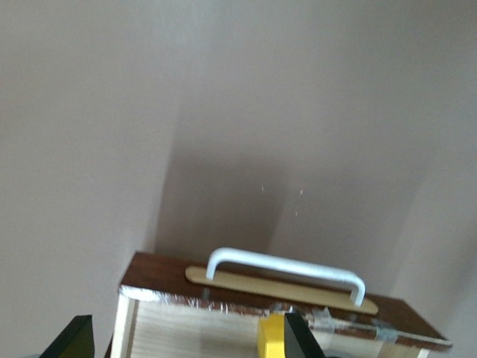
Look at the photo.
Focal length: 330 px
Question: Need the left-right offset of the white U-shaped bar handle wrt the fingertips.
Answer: Maybe 2.8 in to the right.

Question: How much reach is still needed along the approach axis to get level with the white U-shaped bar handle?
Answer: I'd say 6.1 in.

